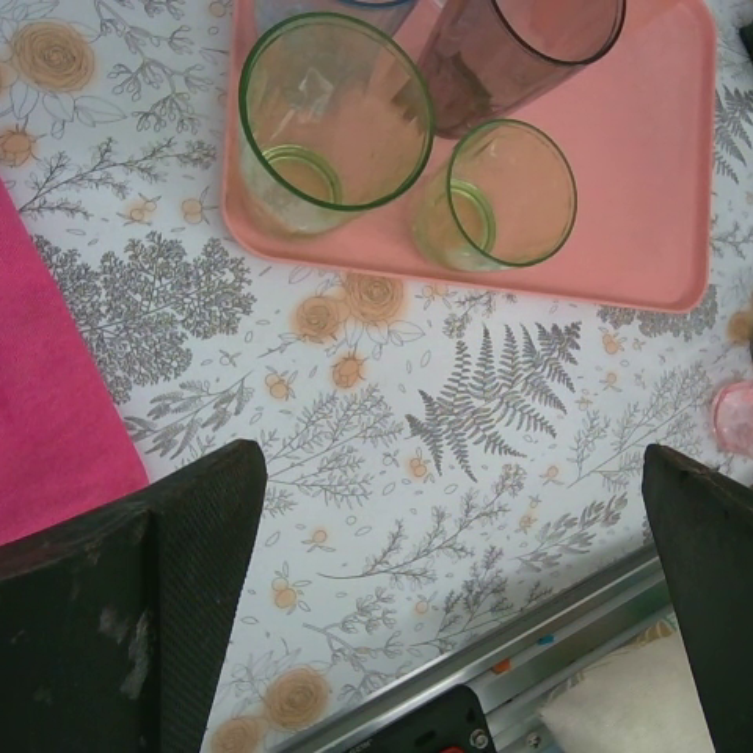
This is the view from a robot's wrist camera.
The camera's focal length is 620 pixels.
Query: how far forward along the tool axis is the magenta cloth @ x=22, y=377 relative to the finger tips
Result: Something like 11.8 centimeters.
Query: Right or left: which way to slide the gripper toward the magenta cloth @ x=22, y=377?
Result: It's left for the magenta cloth @ x=22, y=377.
